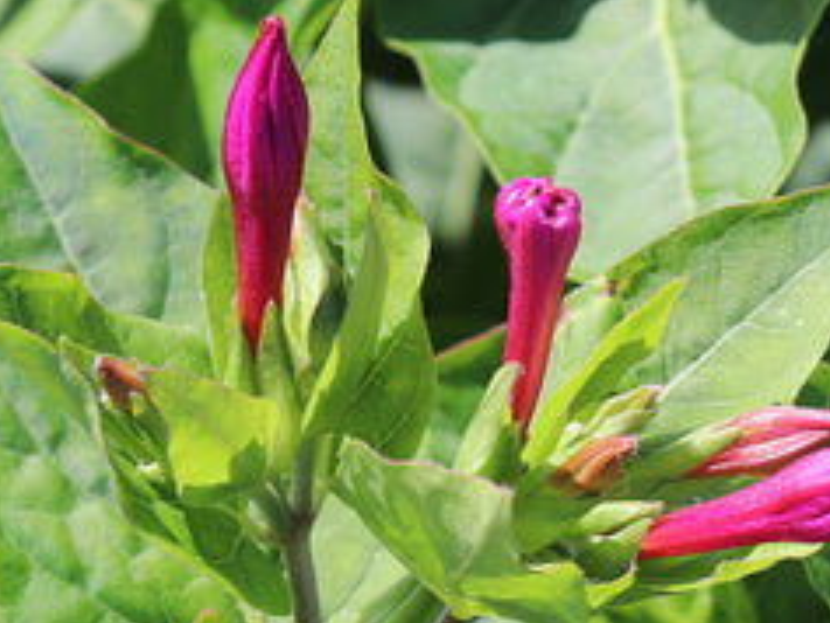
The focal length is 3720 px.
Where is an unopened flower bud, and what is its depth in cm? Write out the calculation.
Location: (264, 173)
Edge pixels: (250, 355), (271, 19)
Apparent size = sqrt((271 - 250)^2 + (355 - 19)^2) = 337 px
True size ≈ 3.0 cm
Depth = focal length * true size / apparent size = 3720 * 3.0 / 337 = 33.1 cm
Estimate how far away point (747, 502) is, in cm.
33.0
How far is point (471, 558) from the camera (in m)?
0.32
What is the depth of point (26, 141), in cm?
36.7
